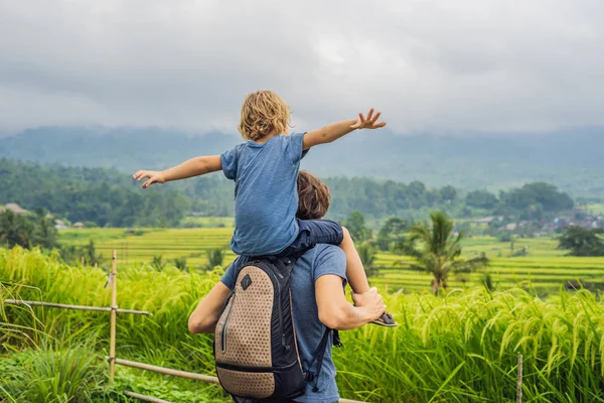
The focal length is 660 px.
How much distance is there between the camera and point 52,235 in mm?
72375

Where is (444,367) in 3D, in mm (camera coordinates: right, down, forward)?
(701, 815, 3234)

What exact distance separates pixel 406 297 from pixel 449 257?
122ft

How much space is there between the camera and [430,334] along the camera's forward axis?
3.44 metres

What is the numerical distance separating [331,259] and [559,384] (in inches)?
73.1

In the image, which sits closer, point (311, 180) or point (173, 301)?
point (311, 180)

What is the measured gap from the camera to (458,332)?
3.28 m

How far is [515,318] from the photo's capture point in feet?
10.3

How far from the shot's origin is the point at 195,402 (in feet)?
12.9

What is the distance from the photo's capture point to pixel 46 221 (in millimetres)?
71375

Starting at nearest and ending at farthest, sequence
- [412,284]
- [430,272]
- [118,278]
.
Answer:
[118,278]
[430,272]
[412,284]

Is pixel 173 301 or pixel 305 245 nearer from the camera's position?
pixel 305 245

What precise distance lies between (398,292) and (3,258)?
3.08 metres

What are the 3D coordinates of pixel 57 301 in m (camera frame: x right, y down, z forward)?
(-1.90, 0.78, 5.11)

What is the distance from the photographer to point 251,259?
1802mm

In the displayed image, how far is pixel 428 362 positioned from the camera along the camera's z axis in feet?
10.9

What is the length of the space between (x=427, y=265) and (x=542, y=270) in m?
36.3

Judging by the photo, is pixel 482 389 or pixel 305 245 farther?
pixel 482 389

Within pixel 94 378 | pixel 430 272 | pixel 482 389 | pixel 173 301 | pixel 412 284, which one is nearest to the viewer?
pixel 482 389

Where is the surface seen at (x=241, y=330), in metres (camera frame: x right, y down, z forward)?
(-0.16, 0.33, 1.70)

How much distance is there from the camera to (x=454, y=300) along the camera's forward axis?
3.90 m

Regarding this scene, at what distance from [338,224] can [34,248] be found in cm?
473

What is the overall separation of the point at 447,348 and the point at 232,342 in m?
1.87
